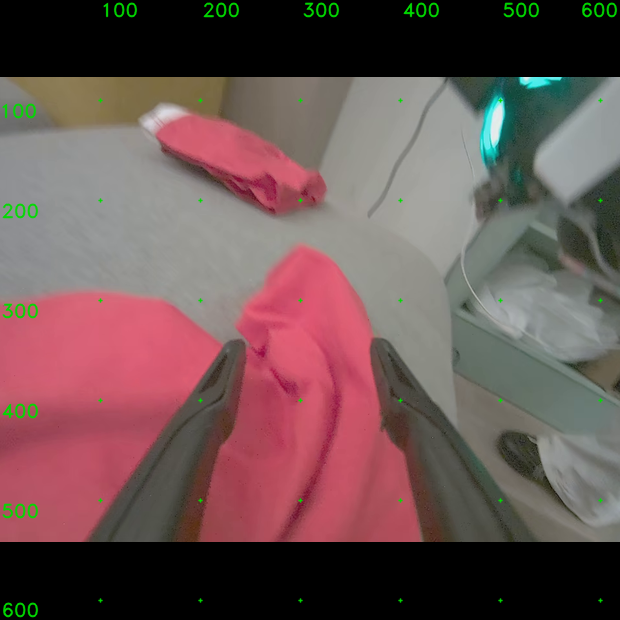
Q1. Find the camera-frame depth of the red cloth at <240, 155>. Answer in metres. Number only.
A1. 0.317

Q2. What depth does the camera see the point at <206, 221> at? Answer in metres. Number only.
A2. 0.259

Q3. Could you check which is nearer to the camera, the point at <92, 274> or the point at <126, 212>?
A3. point at <92, 274>

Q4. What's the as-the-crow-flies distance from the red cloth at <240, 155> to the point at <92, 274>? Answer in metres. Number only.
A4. 0.207

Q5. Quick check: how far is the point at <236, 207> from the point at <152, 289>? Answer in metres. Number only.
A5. 0.148

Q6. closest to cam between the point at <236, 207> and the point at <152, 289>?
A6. point at <152, 289>

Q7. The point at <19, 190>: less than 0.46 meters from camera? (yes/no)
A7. Yes.

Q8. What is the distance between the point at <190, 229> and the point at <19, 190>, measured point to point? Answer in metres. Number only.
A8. 0.107

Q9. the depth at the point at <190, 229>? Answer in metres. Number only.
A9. 0.239

